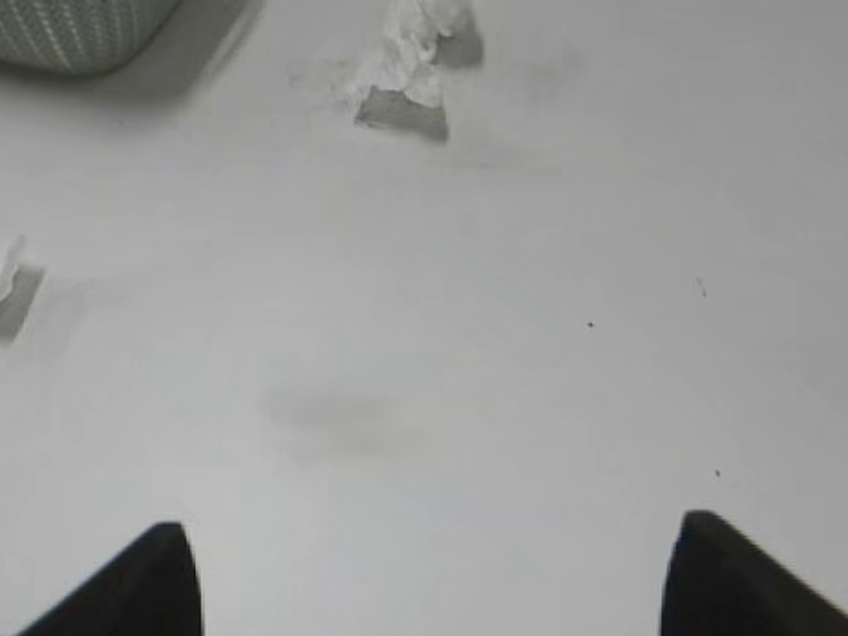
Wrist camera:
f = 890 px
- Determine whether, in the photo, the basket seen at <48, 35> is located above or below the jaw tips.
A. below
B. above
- B.
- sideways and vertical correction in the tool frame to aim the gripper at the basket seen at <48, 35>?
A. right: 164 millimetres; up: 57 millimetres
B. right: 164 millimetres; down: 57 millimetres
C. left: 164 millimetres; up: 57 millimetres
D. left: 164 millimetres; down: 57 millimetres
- C.
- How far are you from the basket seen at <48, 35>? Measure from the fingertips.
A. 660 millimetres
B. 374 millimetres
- B.
